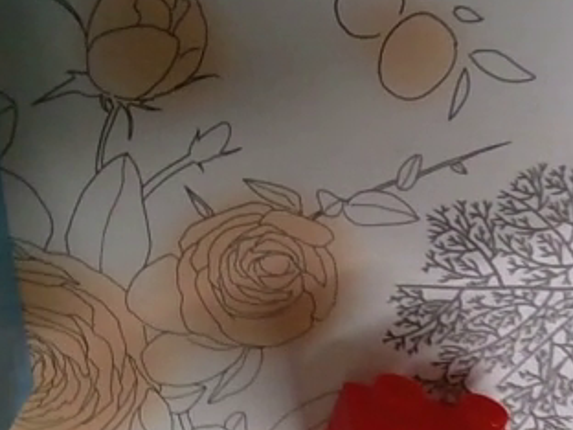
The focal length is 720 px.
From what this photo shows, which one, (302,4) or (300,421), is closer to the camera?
(302,4)

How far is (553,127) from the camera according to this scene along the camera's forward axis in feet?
0.365

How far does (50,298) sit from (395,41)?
68mm

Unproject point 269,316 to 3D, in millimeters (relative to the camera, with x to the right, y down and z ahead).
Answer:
(-3, 17, 121)

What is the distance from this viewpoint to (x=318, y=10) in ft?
0.346

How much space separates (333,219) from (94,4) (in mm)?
46

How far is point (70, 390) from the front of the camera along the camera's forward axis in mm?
125

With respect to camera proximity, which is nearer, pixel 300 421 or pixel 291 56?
pixel 291 56

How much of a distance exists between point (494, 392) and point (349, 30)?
0.228 ft

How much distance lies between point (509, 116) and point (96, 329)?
0.075 metres

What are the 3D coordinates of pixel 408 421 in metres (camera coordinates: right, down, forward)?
(0.020, 0.034, 0.113)

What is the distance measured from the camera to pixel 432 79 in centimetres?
10.9

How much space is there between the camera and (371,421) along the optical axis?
0.114 m

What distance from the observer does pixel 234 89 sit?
4.29 inches

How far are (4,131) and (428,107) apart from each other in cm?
6.3

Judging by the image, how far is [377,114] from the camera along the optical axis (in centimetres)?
11.0

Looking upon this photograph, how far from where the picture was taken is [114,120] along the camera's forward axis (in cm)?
11.0

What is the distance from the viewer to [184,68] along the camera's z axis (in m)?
0.108

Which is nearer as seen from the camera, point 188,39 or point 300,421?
point 188,39

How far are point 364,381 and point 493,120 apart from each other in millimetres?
50

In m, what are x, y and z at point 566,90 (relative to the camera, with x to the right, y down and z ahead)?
(0.043, -0.019, 0.109)
